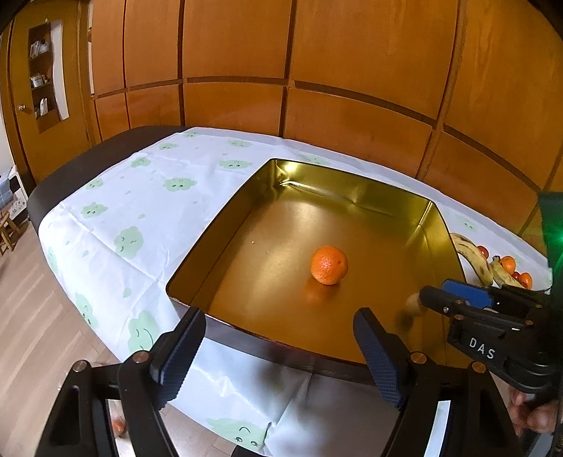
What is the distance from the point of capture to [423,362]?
63 mm

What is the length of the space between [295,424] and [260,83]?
2.237 feet

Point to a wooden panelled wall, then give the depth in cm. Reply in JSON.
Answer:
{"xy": [356, 59], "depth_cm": 40.5}

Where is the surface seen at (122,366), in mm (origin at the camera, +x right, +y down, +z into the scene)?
(-58, 49, 57)

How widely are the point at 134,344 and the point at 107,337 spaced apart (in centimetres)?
4.8

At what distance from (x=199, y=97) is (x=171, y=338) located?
2.470 ft

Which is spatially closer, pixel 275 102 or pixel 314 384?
pixel 314 384

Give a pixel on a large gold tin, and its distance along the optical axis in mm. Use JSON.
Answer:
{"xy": [220, 225], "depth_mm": 241}

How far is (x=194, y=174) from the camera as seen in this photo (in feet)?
1.343

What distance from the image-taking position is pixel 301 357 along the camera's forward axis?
13.9cm

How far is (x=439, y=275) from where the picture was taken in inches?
9.64

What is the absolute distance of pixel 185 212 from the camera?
322 millimetres

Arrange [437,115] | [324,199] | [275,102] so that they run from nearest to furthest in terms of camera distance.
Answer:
1. [324,199]
2. [437,115]
3. [275,102]

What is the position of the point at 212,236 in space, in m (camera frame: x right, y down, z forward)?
(-0.069, 0.007, 0.226)

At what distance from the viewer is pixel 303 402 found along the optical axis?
147 millimetres

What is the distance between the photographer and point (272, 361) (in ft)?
0.549

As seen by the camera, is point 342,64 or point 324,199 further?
point 342,64

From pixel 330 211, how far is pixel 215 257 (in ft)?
0.610

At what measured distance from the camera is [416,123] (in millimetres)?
434

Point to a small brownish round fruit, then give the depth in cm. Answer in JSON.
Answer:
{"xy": [414, 304], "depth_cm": 22.7}
